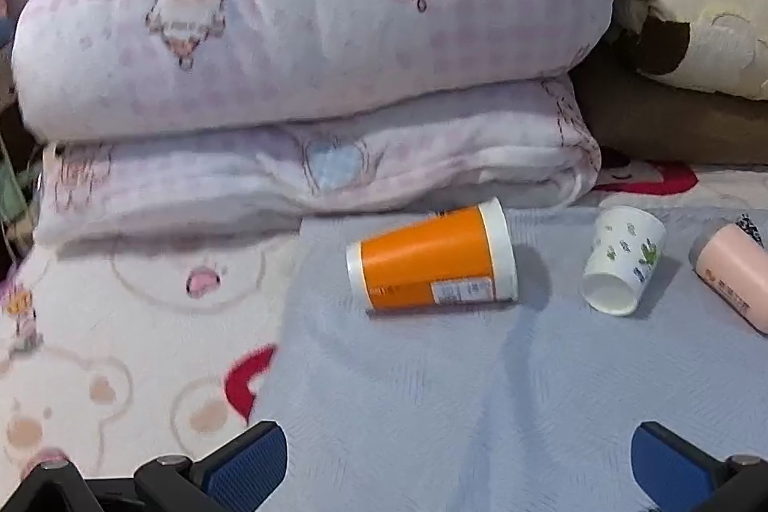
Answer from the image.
How long is the orange paper cup @ x=456, y=257 physically? Use metres. 0.136m
Checking: how far is the white cup @ x=629, y=237 from the orange paper cup @ x=456, y=257? Use metres. 0.154m
gripper aperture needed for the orange paper cup @ x=456, y=257? Use metres. 0.071m
Depth estimate for the light blue cloth, please. Use metres. 0.387m
